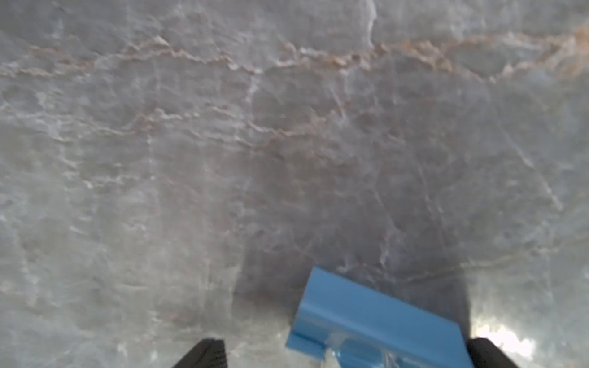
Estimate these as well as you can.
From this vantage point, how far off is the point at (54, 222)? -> 11.8 centimeters
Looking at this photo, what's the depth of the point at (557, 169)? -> 7.8 centimeters
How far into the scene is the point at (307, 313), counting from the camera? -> 8.5 centimeters
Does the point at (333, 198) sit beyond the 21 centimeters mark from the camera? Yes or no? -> no
